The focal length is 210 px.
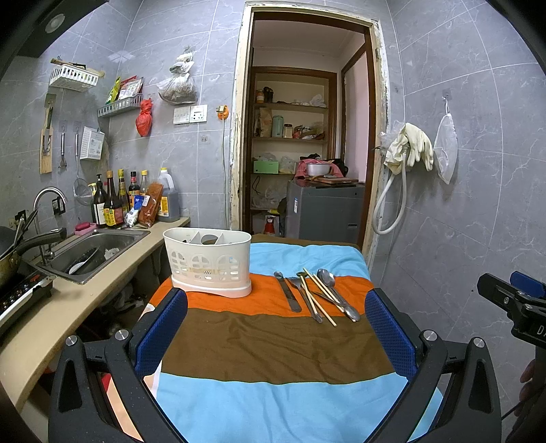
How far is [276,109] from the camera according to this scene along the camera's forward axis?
202.0 cm

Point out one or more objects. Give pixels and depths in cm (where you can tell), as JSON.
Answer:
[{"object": "cream divided utensil holder", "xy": [208, 262], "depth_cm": 39.0}, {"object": "stove", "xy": [20, 293]}, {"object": "steel sink", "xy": [96, 249], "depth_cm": 54.9}, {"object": "striped cloth", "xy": [273, 402], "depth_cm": 19.7}]

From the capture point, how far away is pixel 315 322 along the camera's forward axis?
1.169 ft

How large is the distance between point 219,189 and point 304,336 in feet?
2.590

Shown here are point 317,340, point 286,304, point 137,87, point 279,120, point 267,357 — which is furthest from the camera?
point 279,120

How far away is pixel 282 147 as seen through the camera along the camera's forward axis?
7.047 feet

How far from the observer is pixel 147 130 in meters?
0.796

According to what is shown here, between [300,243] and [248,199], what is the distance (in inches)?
59.59

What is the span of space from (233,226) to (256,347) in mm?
770

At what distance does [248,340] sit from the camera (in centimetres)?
30.6

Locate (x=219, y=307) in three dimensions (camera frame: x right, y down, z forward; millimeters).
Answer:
(-108, 154, 387)

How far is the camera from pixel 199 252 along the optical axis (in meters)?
0.381

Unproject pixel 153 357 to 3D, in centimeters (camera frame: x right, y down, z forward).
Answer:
(-5.0, 5.3, 6.4)

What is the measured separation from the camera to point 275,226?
203.8cm

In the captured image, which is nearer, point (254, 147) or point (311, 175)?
point (311, 175)

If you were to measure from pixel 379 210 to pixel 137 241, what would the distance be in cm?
110.9

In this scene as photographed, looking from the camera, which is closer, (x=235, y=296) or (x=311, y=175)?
(x=235, y=296)

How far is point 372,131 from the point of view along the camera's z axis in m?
0.948
